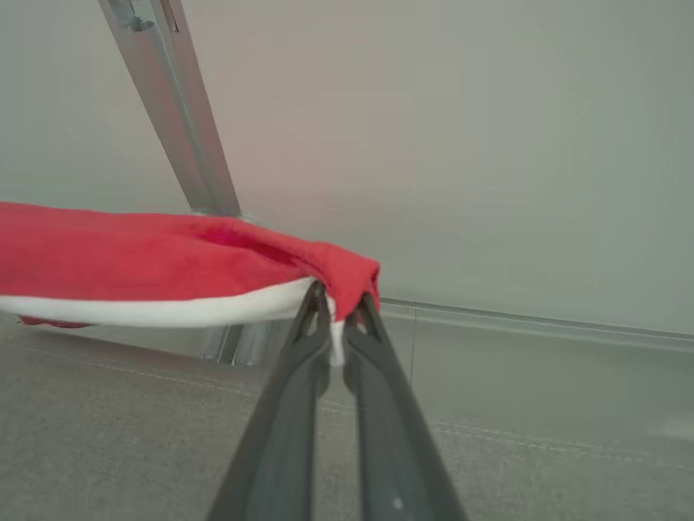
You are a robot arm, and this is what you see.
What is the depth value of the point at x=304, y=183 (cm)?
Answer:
about 42.1 cm
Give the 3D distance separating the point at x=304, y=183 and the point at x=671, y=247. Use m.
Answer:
about 0.448 m
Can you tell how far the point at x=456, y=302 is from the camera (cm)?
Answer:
about 57.6 cm
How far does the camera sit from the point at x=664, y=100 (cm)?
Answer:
about 31.5 cm
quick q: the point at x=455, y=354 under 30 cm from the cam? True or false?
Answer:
false
